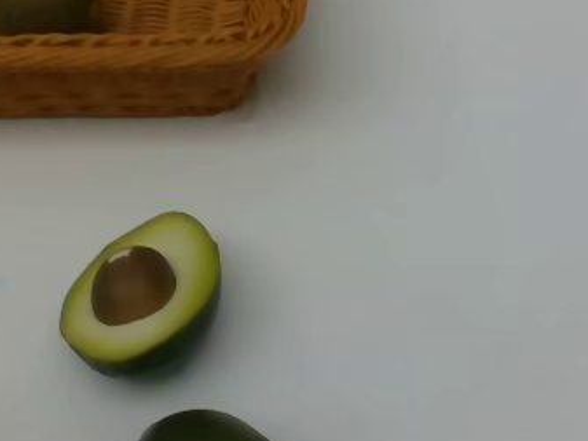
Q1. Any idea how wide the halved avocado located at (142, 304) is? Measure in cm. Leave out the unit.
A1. 7.5

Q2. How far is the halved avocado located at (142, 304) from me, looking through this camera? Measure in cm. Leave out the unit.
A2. 42.9

